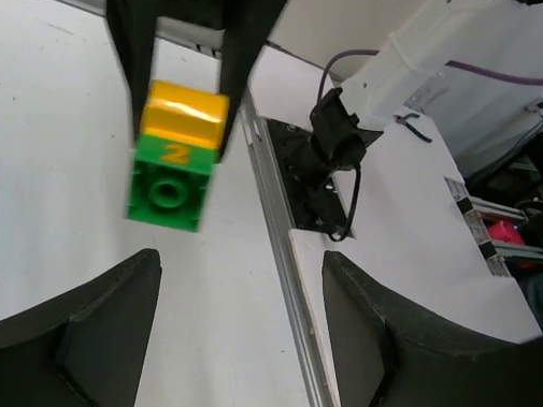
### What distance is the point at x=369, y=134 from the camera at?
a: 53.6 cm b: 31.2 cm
a

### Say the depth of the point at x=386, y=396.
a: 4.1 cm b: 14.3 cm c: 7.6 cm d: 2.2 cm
c

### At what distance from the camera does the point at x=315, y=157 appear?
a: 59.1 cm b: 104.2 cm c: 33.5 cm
a

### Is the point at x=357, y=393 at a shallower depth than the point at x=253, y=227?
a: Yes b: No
a

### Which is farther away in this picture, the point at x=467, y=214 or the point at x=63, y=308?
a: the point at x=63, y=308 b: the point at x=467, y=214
b

